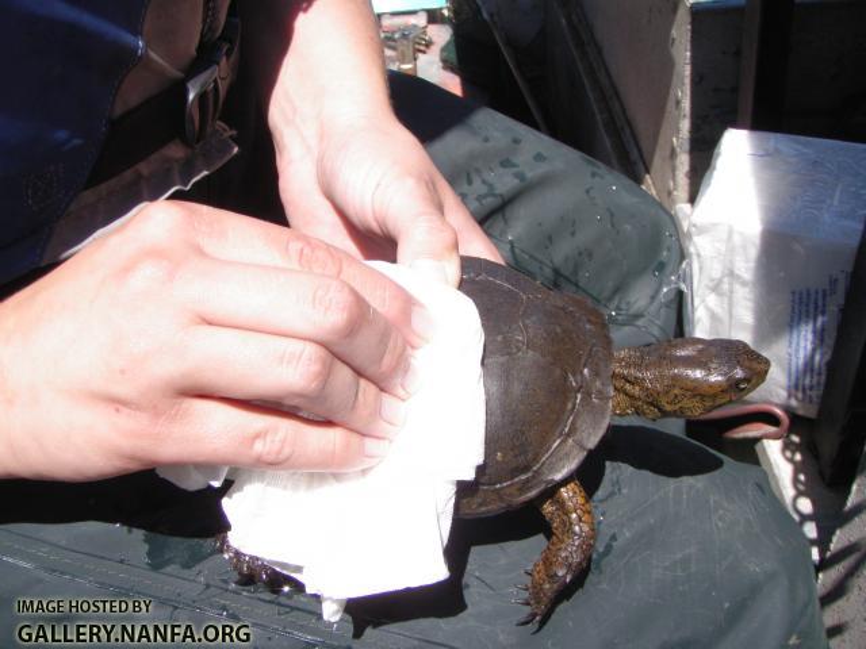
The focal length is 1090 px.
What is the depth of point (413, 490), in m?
0.373
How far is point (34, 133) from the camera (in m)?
0.376
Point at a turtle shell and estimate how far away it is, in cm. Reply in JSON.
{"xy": [535, 387], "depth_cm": 42.6}
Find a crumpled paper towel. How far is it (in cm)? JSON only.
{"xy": [384, 495], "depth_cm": 37.0}
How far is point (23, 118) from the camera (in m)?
0.373
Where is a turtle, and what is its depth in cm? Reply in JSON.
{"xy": [563, 411], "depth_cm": 43.2}
